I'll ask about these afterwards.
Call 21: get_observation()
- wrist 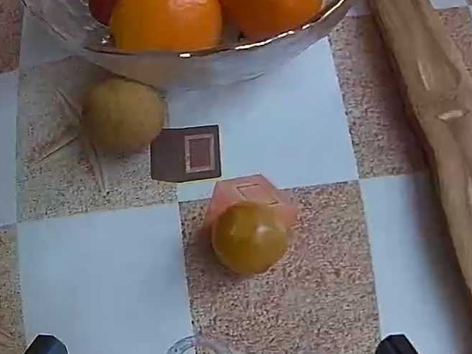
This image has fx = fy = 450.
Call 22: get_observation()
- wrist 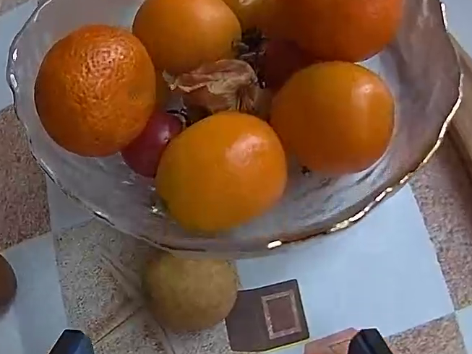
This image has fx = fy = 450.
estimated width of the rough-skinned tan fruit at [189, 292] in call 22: 1.0 inches.
